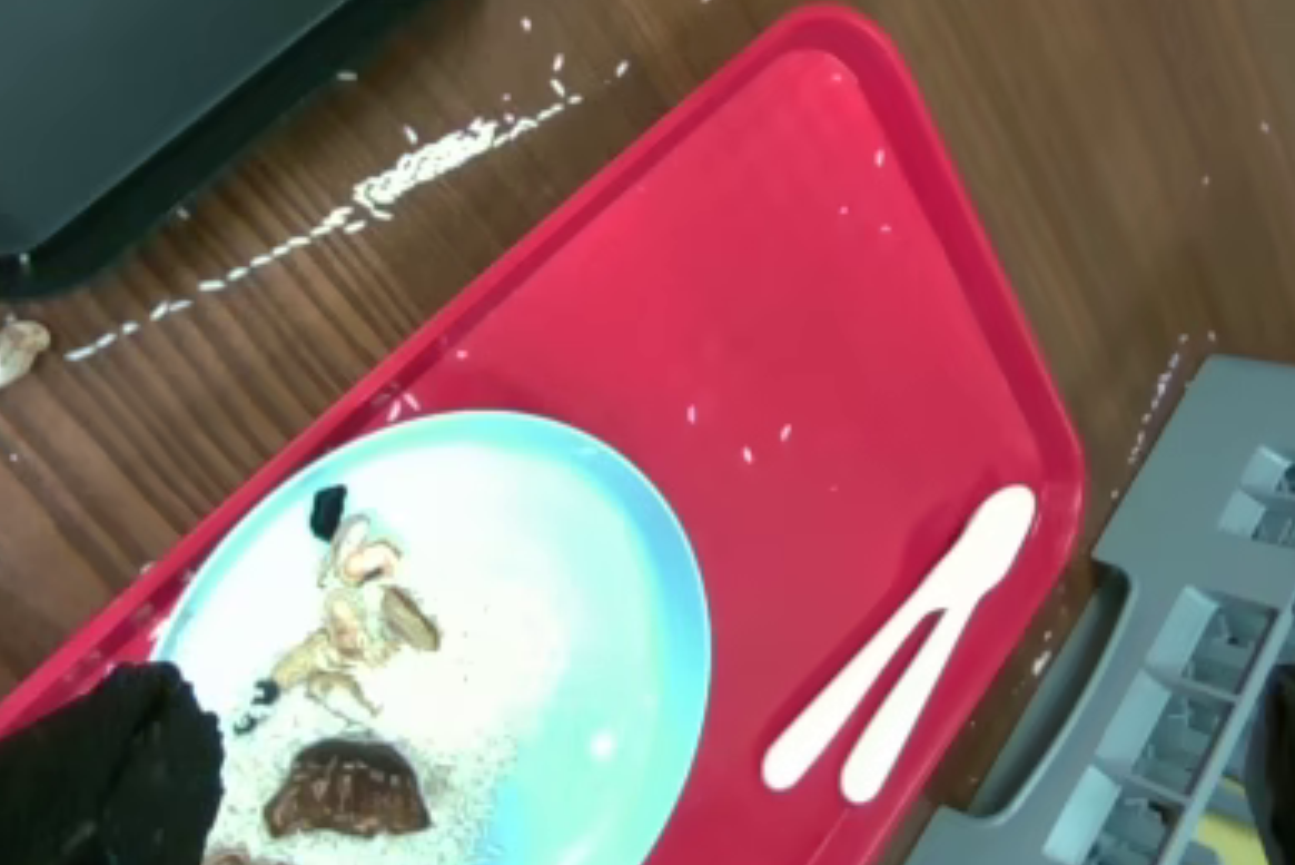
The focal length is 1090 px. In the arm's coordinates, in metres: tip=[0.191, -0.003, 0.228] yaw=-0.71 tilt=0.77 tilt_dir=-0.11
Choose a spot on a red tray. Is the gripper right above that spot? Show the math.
Red tray: pixel (749, 315)
Going straight down, the gripper lands at: (153, 421)
Error right in the image: about 0.202 m
Error up in the image: about 0.024 m
Image right, in the arm's axes = (cos(yaw), sin(yaw)) = (cos(-0.71), sin(-0.71)) = (0.758, -0.652)
Image up, in the arm's axes = (-sin(yaw), cos(yaw)) = (0.652, 0.758)
Move = error right * image right + error up * image up = 0.202 * (0.758, -0.652) + 0.024 * (0.652, 0.758) = (0.169, -0.114) m
Goal = tip + move = (0.191, -0.003) + (0.169, -0.114) = (0.360, -0.117) m
Length of the move = sqrt(0.169^2 + (-0.114)^2) = 0.204 m
Lined up (within 0.02 m)? 0.204 >= 0.02, so no
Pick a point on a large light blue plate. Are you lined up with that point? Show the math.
Large light blue plate: pixel (505, 485)
Going straight down, the gripper lands at: (153, 421)
Error right in the image: about 0.097 m
Error up in the image: about -0.027 m
Image right, in the arm's axes = (cos(yaw), sin(yaw)) = (cos(-0.71), sin(-0.71)) = (0.758, -0.652)
Image up, in the arm's axes = (-sin(yaw), cos(yaw)) = (0.652, 0.758)
Move = error right * image right + error up * image up = 0.097 * (0.758, -0.652) + (-0.027) * (0.652, 0.758) = (0.056, -0.084) m
Goal = tip + move = (0.191, -0.003) + (0.056, -0.084) = (0.247, -0.087) m
Length of the move = sqrt(0.056^2 + (-0.084)^2) = 0.101 m
Lined up (within 0.02 m)? 0.101 >= 0.02, so no
